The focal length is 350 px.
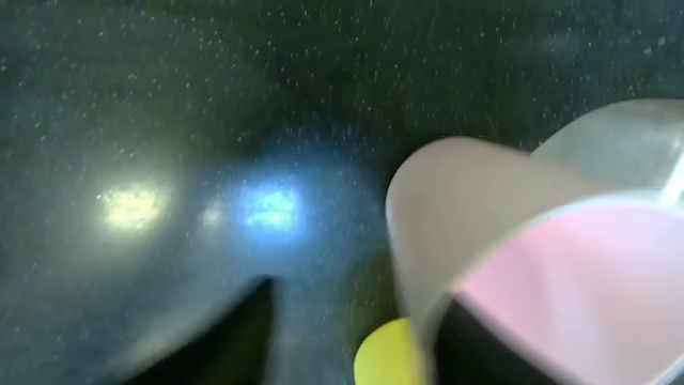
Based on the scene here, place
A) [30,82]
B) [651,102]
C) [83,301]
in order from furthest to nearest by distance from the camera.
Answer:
[651,102] → [83,301] → [30,82]

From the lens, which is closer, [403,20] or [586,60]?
[403,20]

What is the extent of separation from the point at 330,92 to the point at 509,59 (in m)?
0.077

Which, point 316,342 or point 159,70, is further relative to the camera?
point 316,342

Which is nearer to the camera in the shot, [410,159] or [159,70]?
[159,70]

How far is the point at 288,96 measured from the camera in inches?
5.10

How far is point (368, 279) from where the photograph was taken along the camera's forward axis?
17.0cm

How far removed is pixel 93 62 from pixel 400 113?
110 millimetres

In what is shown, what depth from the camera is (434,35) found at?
134 millimetres

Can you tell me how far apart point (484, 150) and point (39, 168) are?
0.563 feet

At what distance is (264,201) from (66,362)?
109 millimetres

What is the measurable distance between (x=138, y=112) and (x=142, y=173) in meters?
0.022

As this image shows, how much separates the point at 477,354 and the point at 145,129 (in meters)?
0.120

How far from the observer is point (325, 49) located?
0.126m

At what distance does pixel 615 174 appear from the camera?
0.149m

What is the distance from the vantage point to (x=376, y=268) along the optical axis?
169mm

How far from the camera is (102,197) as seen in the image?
0.126 m

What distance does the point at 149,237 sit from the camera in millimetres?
135

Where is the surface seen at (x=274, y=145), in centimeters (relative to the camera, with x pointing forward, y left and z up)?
(13.5, 2.3, 1.8)

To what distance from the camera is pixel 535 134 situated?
0.162m

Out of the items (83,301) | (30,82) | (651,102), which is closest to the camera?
(30,82)

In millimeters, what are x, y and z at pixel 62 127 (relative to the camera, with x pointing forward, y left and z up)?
(114, 90, 22)

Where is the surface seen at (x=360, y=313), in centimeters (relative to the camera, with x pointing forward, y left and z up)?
(17.7, -1.3, -6.1)
